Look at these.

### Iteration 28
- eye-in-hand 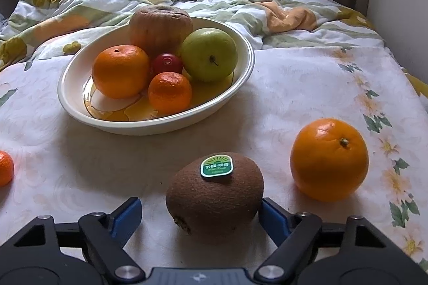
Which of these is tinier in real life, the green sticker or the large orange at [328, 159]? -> The green sticker
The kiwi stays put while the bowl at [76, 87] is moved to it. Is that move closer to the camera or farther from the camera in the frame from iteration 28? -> Closer

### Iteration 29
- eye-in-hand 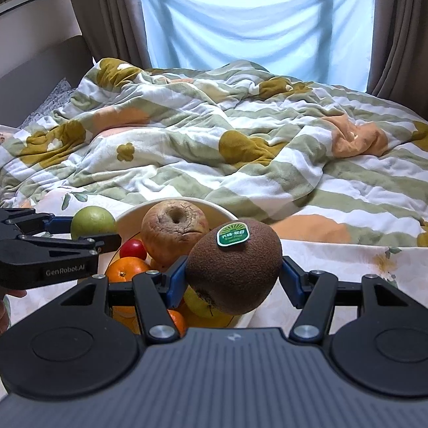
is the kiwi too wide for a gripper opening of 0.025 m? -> Yes
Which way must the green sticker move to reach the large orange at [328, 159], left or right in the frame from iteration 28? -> Right
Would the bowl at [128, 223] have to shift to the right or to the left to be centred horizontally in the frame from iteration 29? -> Right
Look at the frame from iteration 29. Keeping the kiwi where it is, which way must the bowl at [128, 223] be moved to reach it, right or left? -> Right
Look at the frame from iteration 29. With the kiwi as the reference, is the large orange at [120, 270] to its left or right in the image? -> Left
